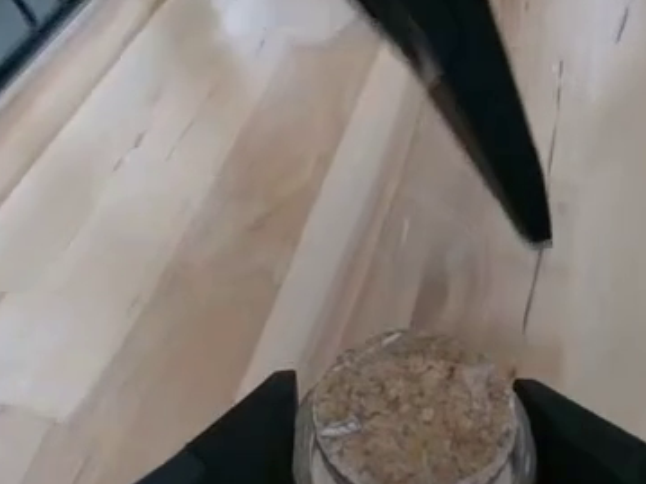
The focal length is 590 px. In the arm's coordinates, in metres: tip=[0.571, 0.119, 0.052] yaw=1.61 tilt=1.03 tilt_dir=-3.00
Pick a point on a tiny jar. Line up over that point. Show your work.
Tiny jar: at (412, 447)
Going straight down, the gripper lands at: (410, 402)
Error right in the image ≈ 0.000 m
Error up in the image ≈ -0.018 m
Image right, in the arm's axes = (cos(yaw), sin(yaw)) = (cos(1.61), sin(1.61)) = (-0.039, 0.999)
Image up, in the arm's axes = (-sin(yaw), cos(yaw)) = (-0.999, -0.039)
Move = error right * image right + error up * image up = 0.000 * (-0.039, 0.999) + (-0.018) * (-0.999, -0.039) = (0.018, 0.001) m
Target = tip + move = (0.571, 0.119) + (0.018, 0.001) = (0.589, 0.120) m
Distance to move = sqrt(0.018^2 + 0.001^2) = 0.018 m
Lined up to begin with (within 0.02 m)? 0.018 < 0.02, so yes
